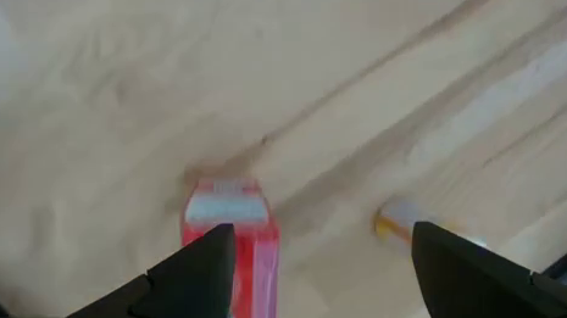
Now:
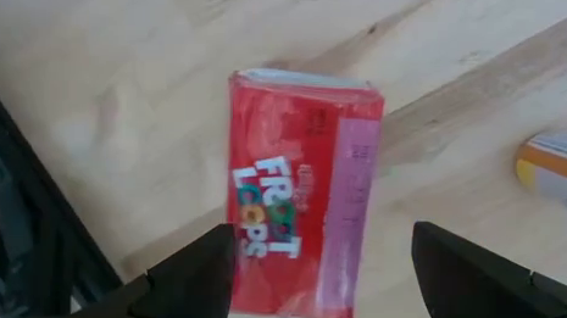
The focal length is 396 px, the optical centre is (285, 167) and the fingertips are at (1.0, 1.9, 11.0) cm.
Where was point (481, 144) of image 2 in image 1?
[350, 213]
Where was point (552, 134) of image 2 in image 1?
[396, 203]
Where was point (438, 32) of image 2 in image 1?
[311, 138]
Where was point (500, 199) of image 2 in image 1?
[368, 252]
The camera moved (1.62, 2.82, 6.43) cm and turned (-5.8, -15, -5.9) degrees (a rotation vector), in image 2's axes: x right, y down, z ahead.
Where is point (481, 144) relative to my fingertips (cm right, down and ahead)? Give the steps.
In image 1: (350, 213)
Lens distortion: small
With the camera's turn undone = (350, 213) rotated by (5.8, 15, 5.9) degrees = (459, 187)
Parallax in y = 187 - 144 = 43 px
Pixels from centre = 187 - 167 = 20 px
Depth = (focal length * move down - pixels from centre * move ahead) / parallax = (396 * 2.82 - 20 * 6.43) / 43 = (1116.72 - 128.6) / 43 = 988.12 / 43 = 23.0 cm
Right of the camera = (x - centre x) * depth / focal length = (481 - 285) * 23.0 / 396 = 11.4 cm
Down from the camera = (y - centre y) * depth / focal length = (144 - 167) * 23.0 / 396 = -1.3 cm
Offset = (right, down, depth) - fingertips = (11.4, -1.3, 23.0) - (1.0, 1.9, 11.0) = (10.4, -3.2, 12.0) cm
Between the fingers? no
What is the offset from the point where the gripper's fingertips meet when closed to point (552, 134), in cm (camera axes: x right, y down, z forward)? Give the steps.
In image 1: (396, 203)
Lens distortion: small
With the camera's turn undone = (396, 203) rotated by (5.8, 15, 5.9) degrees = (516, 183)
Parallax in y = 183 - 134 = 49 px
Pixels from centre = 183 - 167 = 16 px
Depth = (focal length * move down - pixels from centre * move ahead) / parallax = (396 * 2.82 - 16 * 6.43) / 49 = (1116.72 - 102.88) / 49 = 1013.84 / 49 = 20.7 cm
Right of the camera ~ 14.1 cm
Down from the camera ~ -1.7 cm
Offset = (right, down, depth) - fingertips = (14.1, -1.7, 20.7) - (1.0, 1.9, 11.0) = (13.1, -3.6, 9.7) cm
Between the fingers? no
